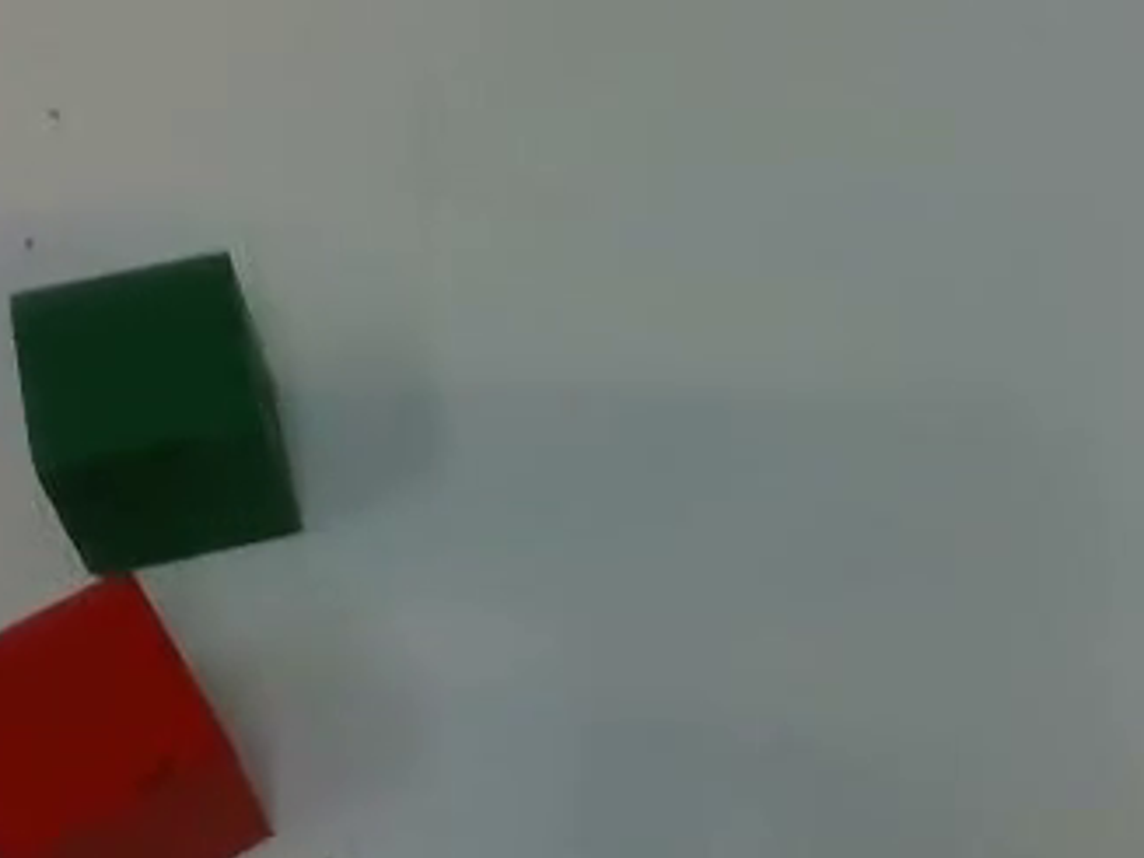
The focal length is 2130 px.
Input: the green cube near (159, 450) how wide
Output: roughly 5 centimetres
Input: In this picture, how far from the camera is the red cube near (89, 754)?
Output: Roughly 42 centimetres.
